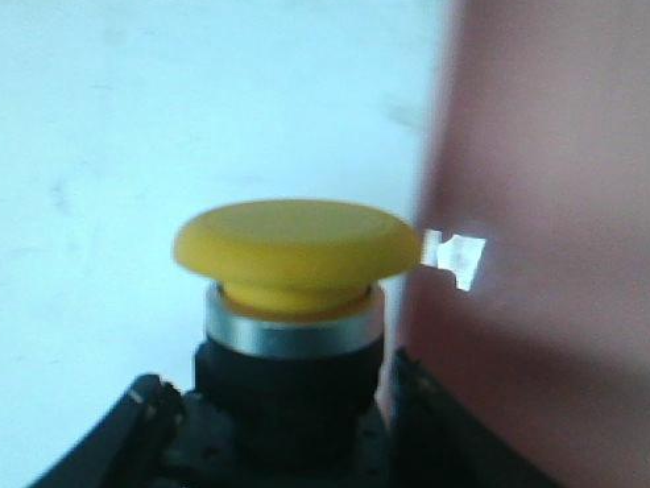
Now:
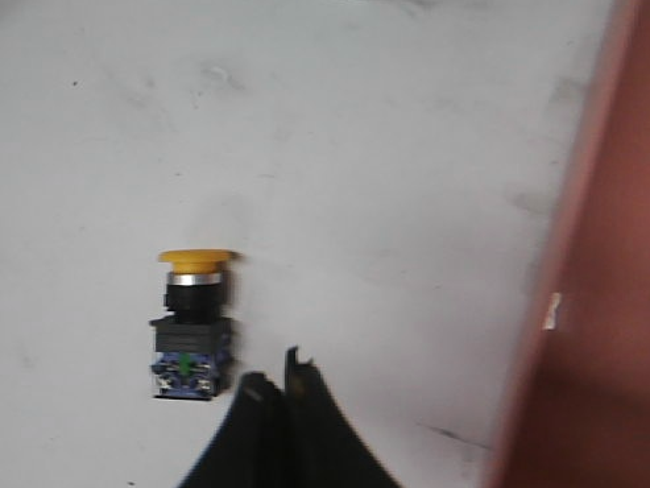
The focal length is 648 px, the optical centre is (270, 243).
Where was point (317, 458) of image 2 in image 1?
on the gripper
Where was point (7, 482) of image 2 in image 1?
out of view
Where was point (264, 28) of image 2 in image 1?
out of view
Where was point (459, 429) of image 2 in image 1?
hidden
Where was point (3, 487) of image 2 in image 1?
out of view
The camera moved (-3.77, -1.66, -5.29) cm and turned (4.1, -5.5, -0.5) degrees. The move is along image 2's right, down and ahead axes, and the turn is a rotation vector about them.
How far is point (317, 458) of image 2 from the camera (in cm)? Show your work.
Same point in image 1: it moves with the camera, so can't triangulate
Depth by eye: about 8.3 cm
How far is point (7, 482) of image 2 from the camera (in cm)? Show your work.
Same point in image 1: out of view, so can't triangulate
Depth by eye: about 38.9 cm
